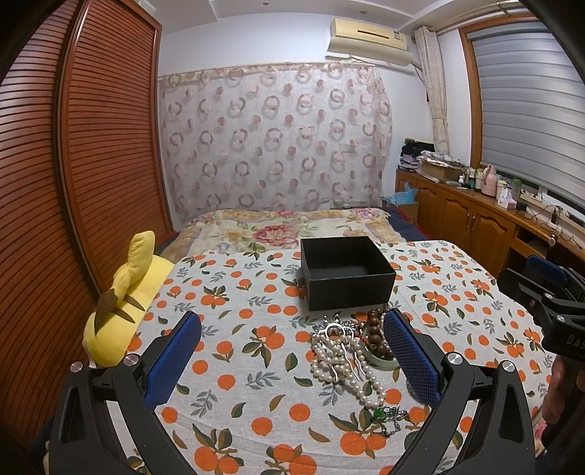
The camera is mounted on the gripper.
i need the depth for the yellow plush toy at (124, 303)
435mm

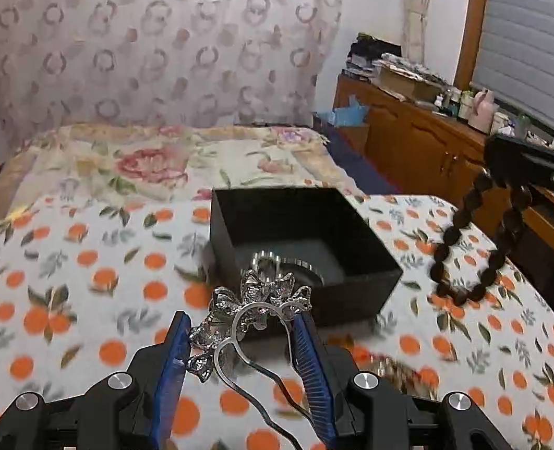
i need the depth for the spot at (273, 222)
322mm

